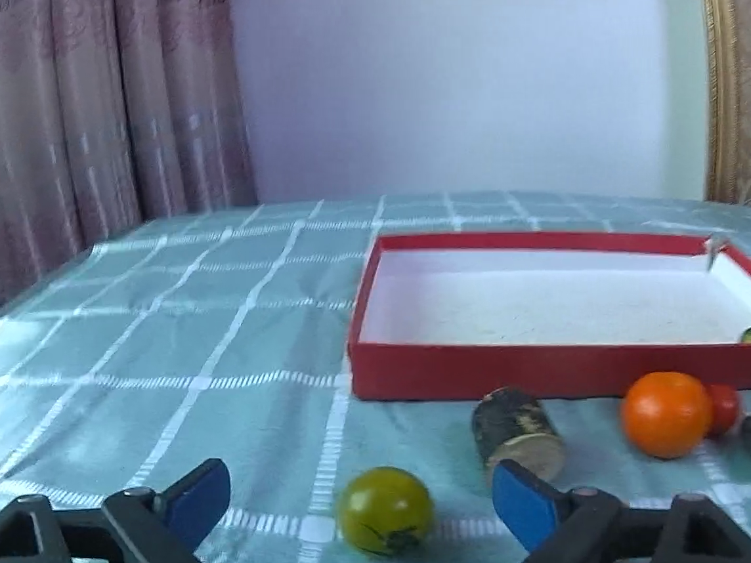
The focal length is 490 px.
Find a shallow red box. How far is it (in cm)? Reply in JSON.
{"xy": [539, 312], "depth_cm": 31.9}
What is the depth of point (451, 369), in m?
0.23
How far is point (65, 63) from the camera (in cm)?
66.2
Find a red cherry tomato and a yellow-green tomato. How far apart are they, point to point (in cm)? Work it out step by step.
Red cherry tomato: at (725, 397), depth ~ 18.8 cm
Yellow-green tomato: at (385, 510), depth ~ 15.4 cm
Difference across the image ~ 17.0 cm
Depth difference = 18.8 - 15.4 = 3.4 cm
Distance = sqrt(difference across the image**2 + depth difference**2) = sqrt(17.0**2 + 3.4**2) = 17.3 cm
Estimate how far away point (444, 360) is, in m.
0.23
